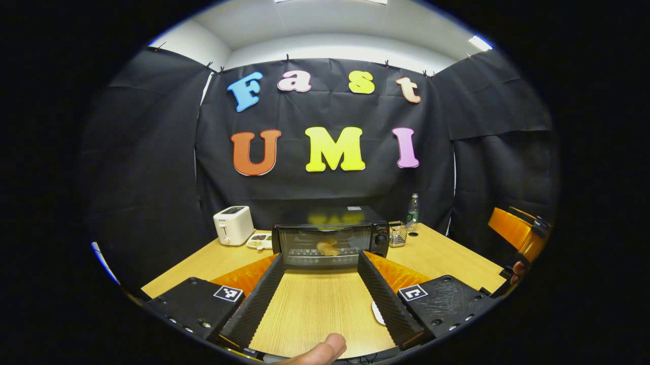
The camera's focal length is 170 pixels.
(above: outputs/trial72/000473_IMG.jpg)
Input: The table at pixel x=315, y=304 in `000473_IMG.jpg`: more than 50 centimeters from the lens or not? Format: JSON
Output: {"estimate": false}
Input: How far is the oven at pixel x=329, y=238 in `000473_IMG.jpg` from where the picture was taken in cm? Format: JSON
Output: {"estimate_cm": 40.9}
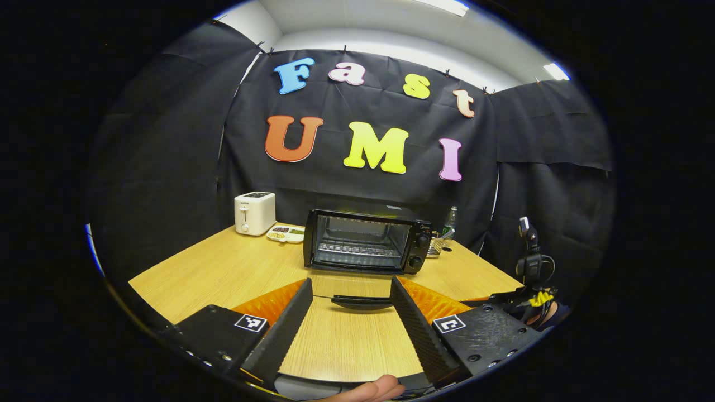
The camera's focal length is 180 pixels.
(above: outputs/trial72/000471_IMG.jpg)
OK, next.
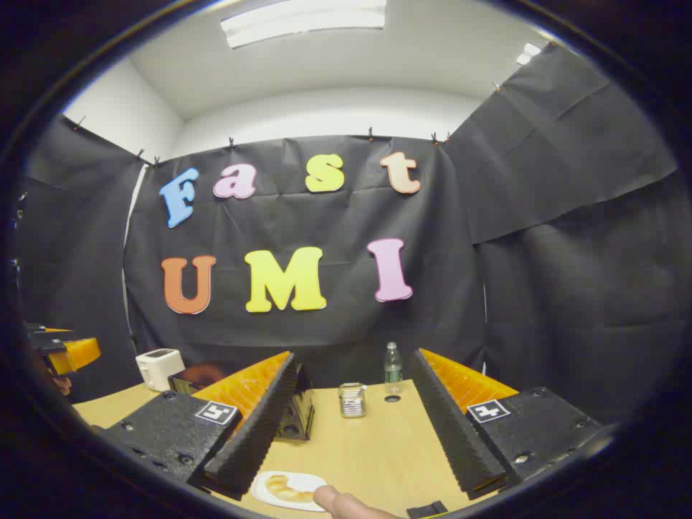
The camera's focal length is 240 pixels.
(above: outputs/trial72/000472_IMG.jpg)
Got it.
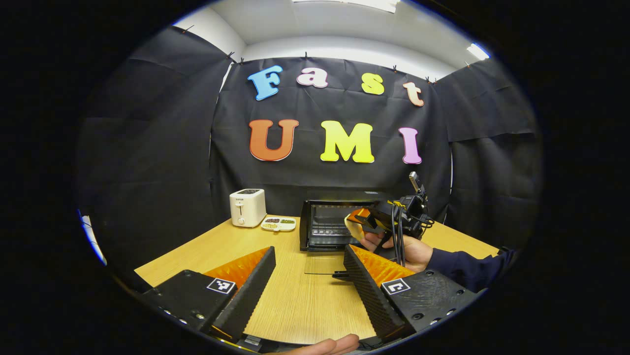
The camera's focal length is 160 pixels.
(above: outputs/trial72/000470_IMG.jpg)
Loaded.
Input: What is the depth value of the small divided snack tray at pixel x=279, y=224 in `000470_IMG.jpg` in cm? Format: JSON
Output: {"estimate_cm": 59.8}
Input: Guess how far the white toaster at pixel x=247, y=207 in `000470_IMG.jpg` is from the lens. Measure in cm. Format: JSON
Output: {"estimate_cm": 55.2}
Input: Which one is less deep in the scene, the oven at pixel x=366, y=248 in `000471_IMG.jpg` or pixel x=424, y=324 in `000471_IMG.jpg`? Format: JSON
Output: {"estimate": "pixel x=424, y=324 in `000471_IMG.jpg`"}
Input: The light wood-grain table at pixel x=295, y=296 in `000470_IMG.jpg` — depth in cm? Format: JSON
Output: {"estimate_cm": 23.2}
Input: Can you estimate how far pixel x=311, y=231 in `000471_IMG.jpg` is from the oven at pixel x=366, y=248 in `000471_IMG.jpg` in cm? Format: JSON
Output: {"estimate_cm": 17.6}
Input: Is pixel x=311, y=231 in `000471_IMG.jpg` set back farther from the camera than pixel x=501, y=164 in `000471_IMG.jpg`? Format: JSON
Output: {"estimate": false}
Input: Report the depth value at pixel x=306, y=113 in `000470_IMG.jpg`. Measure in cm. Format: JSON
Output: {"estimate_cm": 85.7}
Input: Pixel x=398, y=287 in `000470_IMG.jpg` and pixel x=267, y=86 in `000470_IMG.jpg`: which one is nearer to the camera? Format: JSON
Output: {"estimate": "pixel x=398, y=287 in `000470_IMG.jpg`"}
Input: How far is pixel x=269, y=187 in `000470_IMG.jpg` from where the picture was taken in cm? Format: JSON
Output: {"estimate_cm": 85.4}
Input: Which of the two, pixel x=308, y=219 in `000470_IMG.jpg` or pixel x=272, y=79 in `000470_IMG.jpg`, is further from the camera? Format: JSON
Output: {"estimate": "pixel x=272, y=79 in `000470_IMG.jpg`"}
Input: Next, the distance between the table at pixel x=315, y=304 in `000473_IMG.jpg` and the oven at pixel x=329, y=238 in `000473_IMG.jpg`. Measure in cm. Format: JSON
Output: {"estimate_cm": 20.5}
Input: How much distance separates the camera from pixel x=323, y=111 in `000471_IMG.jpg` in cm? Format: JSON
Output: {"estimate_cm": 79.2}
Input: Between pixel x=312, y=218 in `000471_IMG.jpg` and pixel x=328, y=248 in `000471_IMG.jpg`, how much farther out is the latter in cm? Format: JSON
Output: {"estimate_cm": 6.0}
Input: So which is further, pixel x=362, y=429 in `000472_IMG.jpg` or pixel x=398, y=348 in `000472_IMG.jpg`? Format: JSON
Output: {"estimate": "pixel x=398, y=348 in `000472_IMG.jpg`"}
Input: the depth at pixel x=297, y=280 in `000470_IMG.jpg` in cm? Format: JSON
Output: {"estimate_cm": 28.5}
